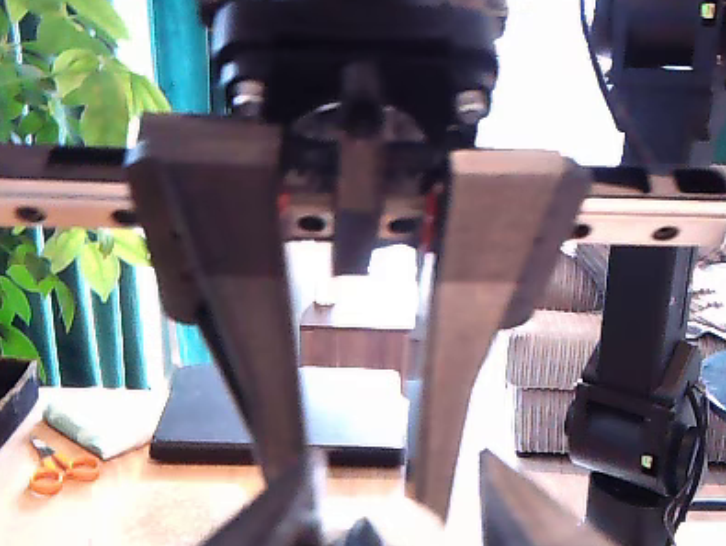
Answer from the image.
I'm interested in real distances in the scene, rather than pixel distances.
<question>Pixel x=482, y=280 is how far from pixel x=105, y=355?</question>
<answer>~1.115 meters</answer>
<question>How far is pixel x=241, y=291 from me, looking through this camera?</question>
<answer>~0.151 meters</answer>
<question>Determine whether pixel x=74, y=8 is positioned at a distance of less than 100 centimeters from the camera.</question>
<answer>yes</answer>
